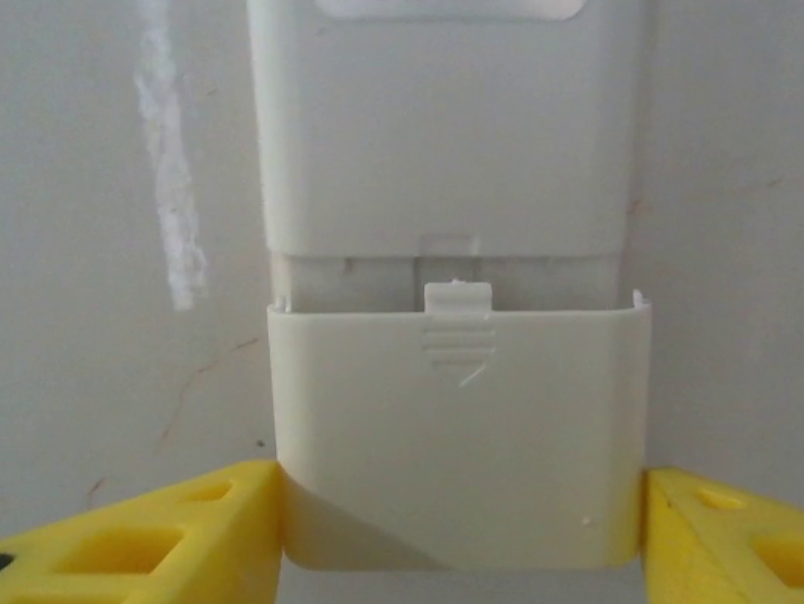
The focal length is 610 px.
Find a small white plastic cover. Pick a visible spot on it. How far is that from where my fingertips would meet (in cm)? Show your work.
Where the fingertips would meet: at (464, 493), depth ≈ 9.4 cm
Small white plastic cover: at (466, 437), depth ≈ 8.2 cm
Forward = object depth - fingertip depth = 8.2 - 9.4 = -1.2 cm
Right of the fingertips ≈ 0.0 cm
Down from the fingertips ≈ -1.2 cm
Straight-line distance = √(forward² + right² + down²) = √((-1.2)² + 0.0² + (-1.2)²) = 1.7 cm
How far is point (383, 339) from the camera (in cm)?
8.0
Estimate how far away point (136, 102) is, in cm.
9.6
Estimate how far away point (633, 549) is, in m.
0.088
